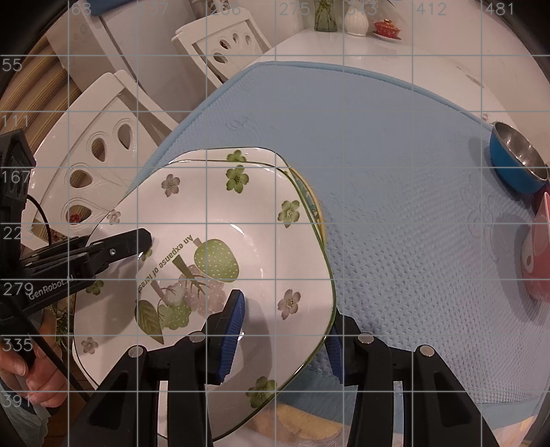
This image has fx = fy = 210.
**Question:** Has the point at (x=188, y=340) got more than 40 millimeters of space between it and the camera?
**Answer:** yes

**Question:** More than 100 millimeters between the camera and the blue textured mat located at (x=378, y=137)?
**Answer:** yes

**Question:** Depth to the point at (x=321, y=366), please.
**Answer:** 136 millimeters

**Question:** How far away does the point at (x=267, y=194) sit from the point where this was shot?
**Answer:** 138 millimeters

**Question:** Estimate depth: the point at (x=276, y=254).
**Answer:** 133 millimeters

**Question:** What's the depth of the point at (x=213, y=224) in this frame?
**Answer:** 156 millimeters

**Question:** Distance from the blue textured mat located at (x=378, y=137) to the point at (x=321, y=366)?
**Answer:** 246 millimeters

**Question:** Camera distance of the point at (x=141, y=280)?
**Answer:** 144 millimeters

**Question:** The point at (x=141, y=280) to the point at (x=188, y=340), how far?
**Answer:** 103 millimeters

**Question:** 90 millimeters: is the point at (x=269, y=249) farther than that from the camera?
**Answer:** yes

